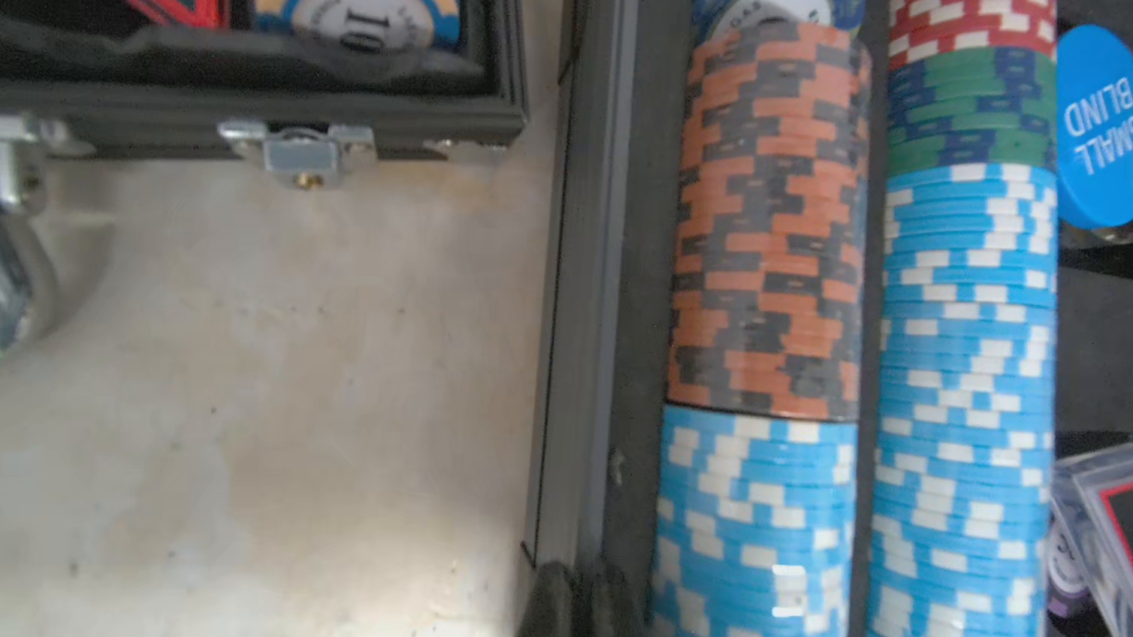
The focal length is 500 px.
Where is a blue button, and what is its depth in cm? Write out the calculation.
Pixel: (1107, 127)
Opposite edges: (1106, 29), (1109, 227)
Size in pixels = sqrt((1109 - 1106)^2 + (227 - 29)^2) = 198 px
True size ≈ 6.0 cm
Distance from the camera = focal length * true size / size in pixels = 500 * 6.0 / 198 = 15.2 cm
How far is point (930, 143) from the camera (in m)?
0.126
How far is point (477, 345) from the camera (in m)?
0.135
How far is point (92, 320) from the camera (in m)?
0.110
